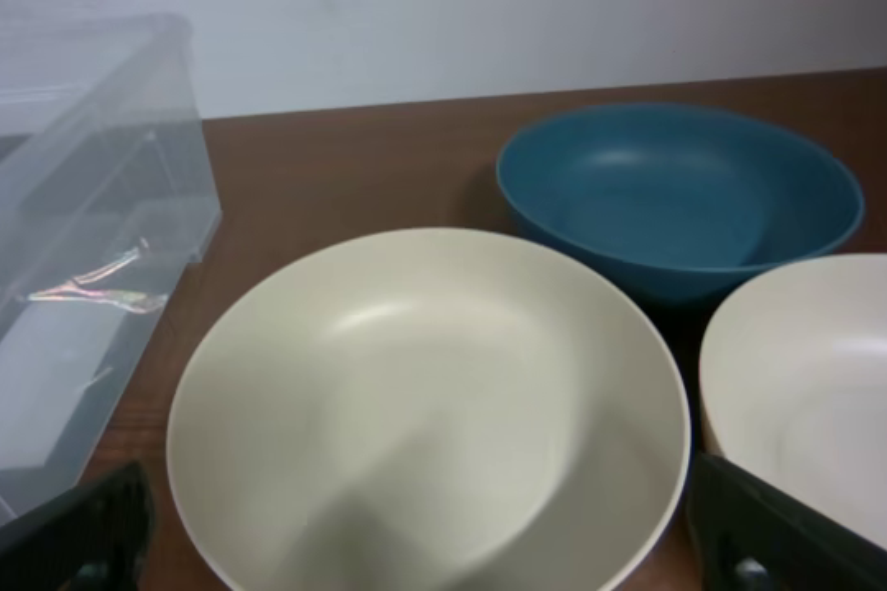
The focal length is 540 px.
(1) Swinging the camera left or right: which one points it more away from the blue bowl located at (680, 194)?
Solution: left
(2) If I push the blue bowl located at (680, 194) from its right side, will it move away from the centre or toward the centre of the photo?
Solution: toward the centre
